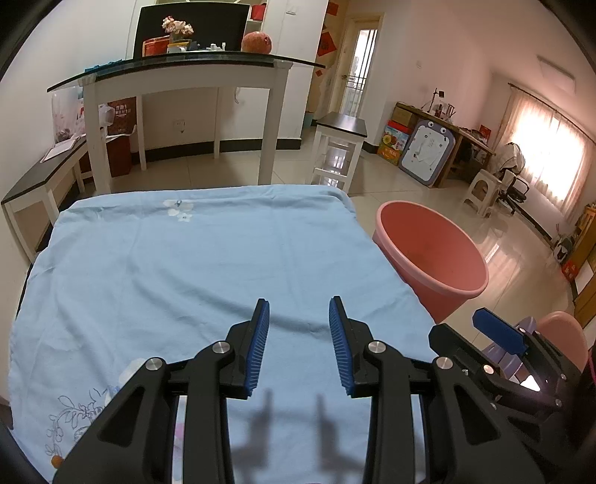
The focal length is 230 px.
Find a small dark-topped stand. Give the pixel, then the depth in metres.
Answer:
(343, 127), 1.284 metres

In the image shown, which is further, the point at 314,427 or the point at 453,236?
the point at 453,236

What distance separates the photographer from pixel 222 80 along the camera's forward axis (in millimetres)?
515

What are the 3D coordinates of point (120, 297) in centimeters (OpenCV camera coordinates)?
(-19.3, 5.7, 18.8)

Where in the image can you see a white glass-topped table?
(186, 71)

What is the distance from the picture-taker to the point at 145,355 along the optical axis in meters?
0.153

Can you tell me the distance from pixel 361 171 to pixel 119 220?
204.1cm

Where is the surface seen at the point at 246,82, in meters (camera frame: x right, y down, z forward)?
(-0.158, -0.492, 0.554)

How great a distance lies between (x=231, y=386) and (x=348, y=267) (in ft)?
0.786

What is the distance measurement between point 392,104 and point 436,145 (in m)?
0.766

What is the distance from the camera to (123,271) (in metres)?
0.213

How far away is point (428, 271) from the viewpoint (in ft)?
1.458

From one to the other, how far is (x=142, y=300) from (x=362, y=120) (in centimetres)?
206.6

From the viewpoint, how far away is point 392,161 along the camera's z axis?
2.447 meters

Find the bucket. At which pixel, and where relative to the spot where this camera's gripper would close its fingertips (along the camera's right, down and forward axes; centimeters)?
(440,294), offset (18.0, 2.8, 11.5)

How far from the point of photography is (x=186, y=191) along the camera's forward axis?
33.5cm

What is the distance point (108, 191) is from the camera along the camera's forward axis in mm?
1119

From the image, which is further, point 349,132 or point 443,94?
point 443,94

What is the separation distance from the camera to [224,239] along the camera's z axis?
0.287 meters

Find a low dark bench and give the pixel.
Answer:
(37,179)

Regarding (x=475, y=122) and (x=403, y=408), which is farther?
(x=475, y=122)
